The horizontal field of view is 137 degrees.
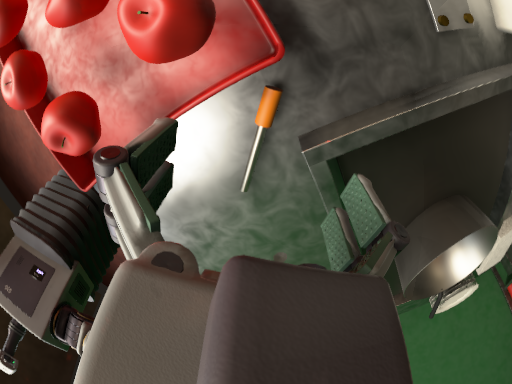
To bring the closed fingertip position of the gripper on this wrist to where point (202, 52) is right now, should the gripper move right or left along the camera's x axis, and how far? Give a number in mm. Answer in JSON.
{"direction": "left", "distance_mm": 81}

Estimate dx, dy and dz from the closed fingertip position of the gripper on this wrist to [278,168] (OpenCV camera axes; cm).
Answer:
(3.9, -3.5, 25.5)

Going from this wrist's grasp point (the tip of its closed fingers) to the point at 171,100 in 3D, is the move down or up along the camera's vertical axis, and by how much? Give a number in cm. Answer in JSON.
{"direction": "up", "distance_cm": 14.2}

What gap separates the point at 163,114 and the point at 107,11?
0.227 meters

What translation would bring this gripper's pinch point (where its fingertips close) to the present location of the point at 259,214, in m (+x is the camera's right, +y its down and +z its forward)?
(0.005, 0.057, 0.327)

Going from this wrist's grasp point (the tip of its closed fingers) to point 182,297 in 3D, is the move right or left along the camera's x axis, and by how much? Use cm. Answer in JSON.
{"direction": "left", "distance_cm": 1.8}

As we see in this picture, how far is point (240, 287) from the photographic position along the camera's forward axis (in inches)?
1.00

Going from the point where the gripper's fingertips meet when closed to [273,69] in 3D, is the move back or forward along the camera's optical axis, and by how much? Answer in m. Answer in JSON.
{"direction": "forward", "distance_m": 0.148}

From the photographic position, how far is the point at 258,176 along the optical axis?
0.403m

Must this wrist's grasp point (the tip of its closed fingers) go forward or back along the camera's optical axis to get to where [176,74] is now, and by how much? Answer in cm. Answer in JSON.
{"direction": "forward", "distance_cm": 14.8}

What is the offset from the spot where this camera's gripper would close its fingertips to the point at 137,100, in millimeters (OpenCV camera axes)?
(-208, -150, 173)

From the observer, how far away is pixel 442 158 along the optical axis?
327mm

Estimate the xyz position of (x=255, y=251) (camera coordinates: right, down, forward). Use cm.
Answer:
(-0.1, 15.5, 54.5)

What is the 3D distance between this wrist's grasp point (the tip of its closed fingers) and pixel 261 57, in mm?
227

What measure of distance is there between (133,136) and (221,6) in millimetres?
274

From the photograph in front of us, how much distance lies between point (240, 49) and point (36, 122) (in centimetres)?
43.4

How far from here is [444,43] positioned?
0.204 m

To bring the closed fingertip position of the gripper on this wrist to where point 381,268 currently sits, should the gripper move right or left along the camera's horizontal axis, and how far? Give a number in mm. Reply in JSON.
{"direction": "right", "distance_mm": 49}

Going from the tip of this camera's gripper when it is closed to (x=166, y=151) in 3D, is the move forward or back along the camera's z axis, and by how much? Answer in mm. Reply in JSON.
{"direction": "back", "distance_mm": 26}

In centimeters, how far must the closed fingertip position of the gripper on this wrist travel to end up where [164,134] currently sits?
6.4
